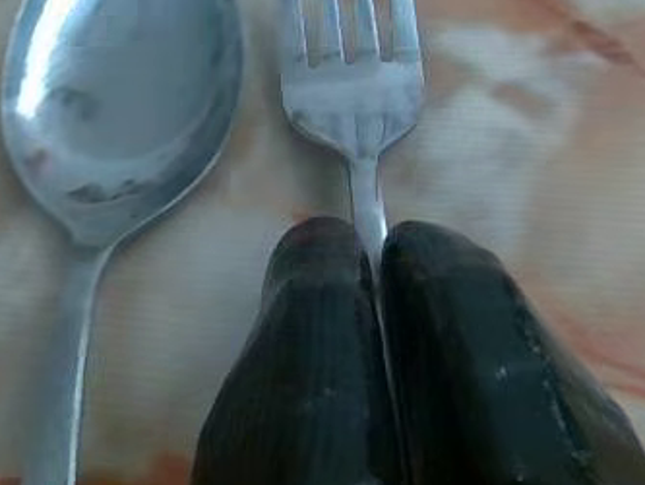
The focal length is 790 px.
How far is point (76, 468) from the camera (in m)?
0.102
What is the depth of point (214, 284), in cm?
11.6
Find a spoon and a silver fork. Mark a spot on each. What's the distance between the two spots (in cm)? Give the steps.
Spoon: at (122, 61), depth ≈ 13.1 cm
Silver fork: at (355, 105), depth ≈ 13.1 cm
Gap across the image ≈ 4.0 cm
Depth gap = 13.1 − 13.1 = 0.0 cm
Total distance = √(gap across the image² + depth gap²) = √(4.0² + 0.0²) = 4.0 cm
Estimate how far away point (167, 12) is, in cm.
13.5
